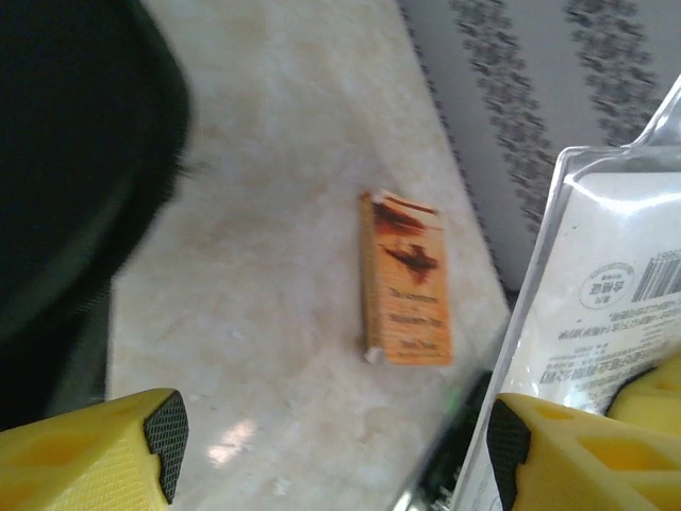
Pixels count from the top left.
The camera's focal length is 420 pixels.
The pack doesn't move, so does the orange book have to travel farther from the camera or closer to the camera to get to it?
Closer

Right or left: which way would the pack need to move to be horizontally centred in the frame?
Left

